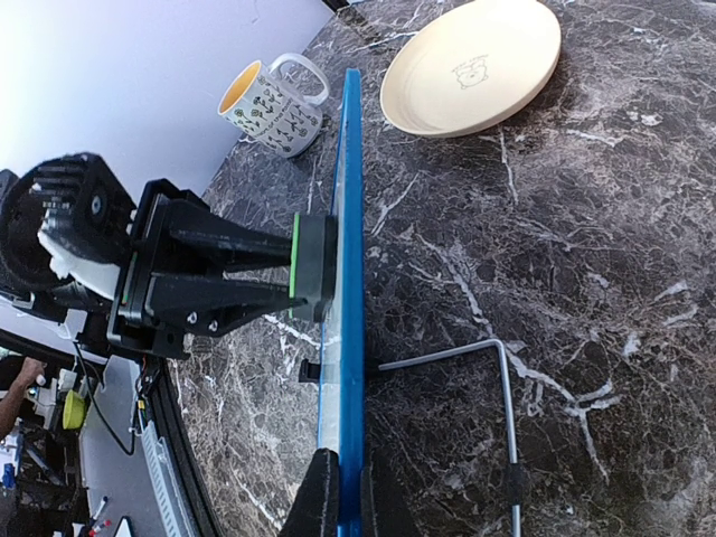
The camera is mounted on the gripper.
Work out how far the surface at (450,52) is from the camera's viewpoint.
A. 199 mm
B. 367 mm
B
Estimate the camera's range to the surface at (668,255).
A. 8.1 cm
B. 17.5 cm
B
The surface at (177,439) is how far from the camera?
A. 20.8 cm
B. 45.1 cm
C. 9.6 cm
B
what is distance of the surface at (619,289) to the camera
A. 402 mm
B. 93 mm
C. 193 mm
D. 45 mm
C
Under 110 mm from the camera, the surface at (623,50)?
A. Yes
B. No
B
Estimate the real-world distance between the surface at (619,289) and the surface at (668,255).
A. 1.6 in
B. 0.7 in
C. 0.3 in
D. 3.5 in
A
